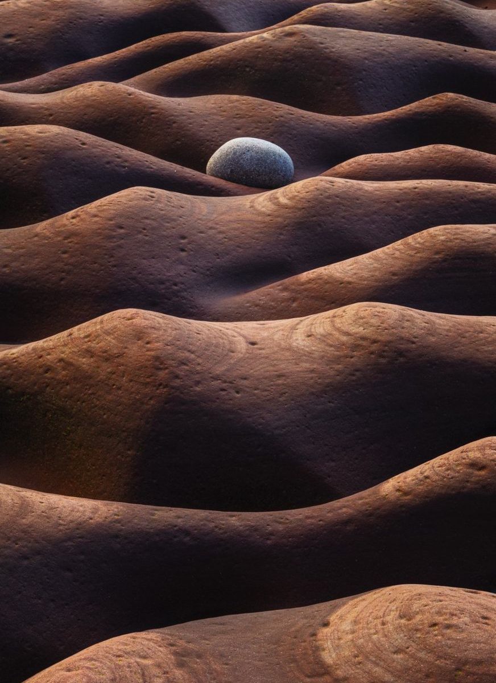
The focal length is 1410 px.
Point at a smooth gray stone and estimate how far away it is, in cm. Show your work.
Location: (252, 163)
Edge pixels: (210, 158), (294, 168)
Size in pixels = √((294 − 210)² + (168 − 158)²) = 85 px
True size ≈ 17.0 cm
Depth = focal length × true size ÷ size in pixels = 1410 × 17.0 ÷ 85 = 282.0 cm
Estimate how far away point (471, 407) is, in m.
2.242
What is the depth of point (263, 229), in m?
2.588
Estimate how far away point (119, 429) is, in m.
2.165
